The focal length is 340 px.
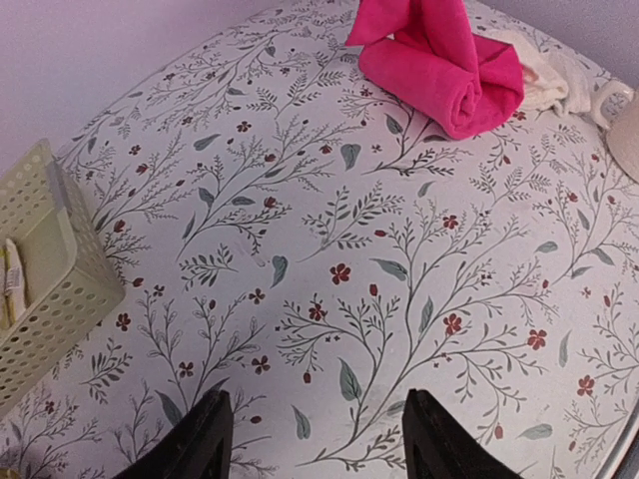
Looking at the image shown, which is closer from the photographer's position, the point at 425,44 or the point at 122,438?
the point at 122,438

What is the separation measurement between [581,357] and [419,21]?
0.343m

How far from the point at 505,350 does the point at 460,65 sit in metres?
0.250

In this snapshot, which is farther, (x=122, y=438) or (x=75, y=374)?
(x=75, y=374)

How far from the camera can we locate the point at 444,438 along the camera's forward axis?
6.6 cm

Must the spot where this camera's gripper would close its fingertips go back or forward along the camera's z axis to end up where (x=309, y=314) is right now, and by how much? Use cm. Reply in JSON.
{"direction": "forward", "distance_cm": 16.0}

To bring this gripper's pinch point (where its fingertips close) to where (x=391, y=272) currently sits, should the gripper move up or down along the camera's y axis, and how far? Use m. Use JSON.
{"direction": "up", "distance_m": 0.022}

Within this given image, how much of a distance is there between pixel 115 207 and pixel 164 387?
0.204 metres

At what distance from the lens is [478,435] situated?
195 millimetres

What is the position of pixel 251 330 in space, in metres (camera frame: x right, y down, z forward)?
(-0.050, 0.074, 0.253)

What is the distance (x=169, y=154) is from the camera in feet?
1.159

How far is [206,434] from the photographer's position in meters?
0.075

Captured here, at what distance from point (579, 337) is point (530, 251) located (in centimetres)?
8.7

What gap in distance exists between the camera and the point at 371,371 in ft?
0.750

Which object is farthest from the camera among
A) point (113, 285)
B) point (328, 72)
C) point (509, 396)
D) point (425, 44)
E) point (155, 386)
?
point (328, 72)

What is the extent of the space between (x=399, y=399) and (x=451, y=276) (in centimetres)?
10.3

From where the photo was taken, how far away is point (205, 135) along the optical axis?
359mm

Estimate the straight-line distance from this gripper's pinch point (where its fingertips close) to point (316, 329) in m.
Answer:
0.155

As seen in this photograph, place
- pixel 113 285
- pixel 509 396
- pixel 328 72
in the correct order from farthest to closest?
pixel 328 72
pixel 113 285
pixel 509 396

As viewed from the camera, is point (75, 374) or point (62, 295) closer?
point (62, 295)

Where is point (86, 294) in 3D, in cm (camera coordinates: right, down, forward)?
(-18.7, 4.9, 23.0)

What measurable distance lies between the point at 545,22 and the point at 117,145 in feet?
2.367

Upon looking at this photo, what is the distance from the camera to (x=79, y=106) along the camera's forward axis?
38.8 centimetres

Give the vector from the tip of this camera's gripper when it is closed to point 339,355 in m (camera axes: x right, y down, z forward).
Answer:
(0.017, 0.036, 0.143)

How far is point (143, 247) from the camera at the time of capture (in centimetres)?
29.9

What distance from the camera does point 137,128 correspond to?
1.269 feet

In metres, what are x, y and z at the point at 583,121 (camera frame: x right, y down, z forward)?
(0.332, -0.141, 0.317)
